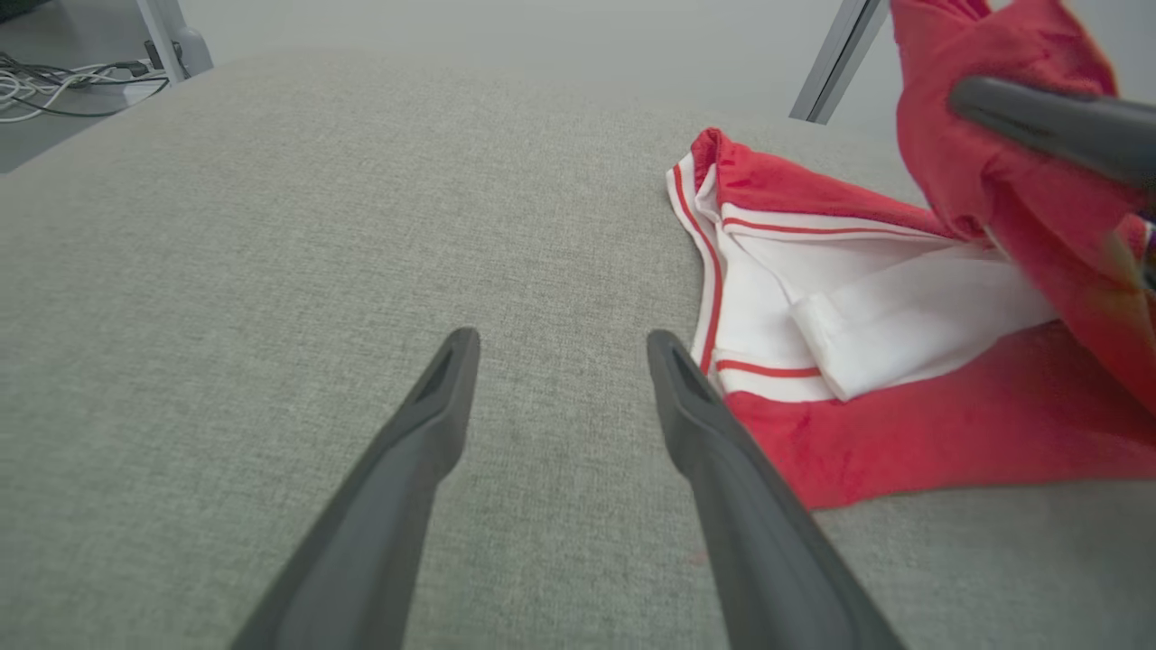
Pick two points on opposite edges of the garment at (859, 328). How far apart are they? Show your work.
Real span: about 19.1 cm
Endpoints: (692, 145), (1000, 483)
Span in the image = sqrt((1000 - 692)^2 + (483 - 145)^2) = 457 px
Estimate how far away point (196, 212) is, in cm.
19.7
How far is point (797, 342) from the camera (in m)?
0.169
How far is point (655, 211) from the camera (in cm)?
23.5
